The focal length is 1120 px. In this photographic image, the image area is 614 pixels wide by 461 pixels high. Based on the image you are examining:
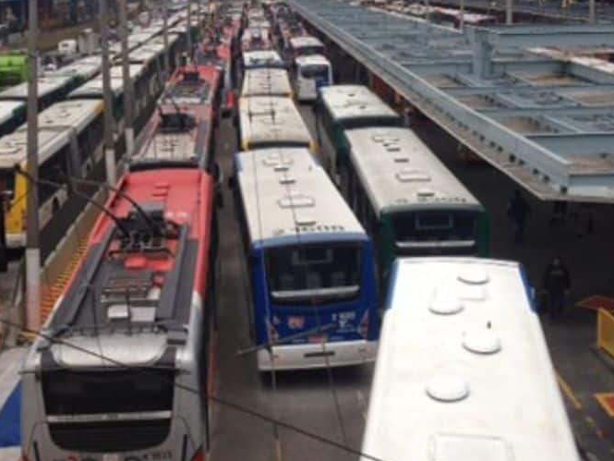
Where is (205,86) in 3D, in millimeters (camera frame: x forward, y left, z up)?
(32723, 2982, 4229)

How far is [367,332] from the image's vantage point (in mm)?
14443

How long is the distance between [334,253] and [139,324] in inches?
173

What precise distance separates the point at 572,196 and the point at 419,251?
2.38 metres

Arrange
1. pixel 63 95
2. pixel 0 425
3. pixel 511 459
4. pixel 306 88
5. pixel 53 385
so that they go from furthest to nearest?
pixel 306 88 > pixel 63 95 > pixel 0 425 > pixel 53 385 > pixel 511 459

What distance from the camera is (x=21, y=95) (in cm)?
3239

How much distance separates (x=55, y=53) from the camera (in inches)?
2750

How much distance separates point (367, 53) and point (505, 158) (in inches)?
684

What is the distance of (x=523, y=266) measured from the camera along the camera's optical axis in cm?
1978

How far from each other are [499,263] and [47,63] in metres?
52.5

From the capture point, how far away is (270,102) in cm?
2890

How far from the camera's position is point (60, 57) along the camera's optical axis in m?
65.5

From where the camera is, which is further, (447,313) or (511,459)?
(447,313)

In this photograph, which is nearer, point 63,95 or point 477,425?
point 477,425

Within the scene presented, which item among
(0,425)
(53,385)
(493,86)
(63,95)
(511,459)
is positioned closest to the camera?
(511,459)

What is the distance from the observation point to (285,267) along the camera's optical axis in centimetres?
1417

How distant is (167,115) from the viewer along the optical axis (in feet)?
77.0

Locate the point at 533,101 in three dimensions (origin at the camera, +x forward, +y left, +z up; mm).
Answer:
(23374, -4676, 2677)

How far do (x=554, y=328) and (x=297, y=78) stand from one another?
29.3 meters

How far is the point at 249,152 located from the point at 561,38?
8.17 m

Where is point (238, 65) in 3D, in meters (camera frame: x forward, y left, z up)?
(54.87, 3.36, 8.13)

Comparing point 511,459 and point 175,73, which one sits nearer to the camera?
point 511,459

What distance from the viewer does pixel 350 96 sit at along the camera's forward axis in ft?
97.5
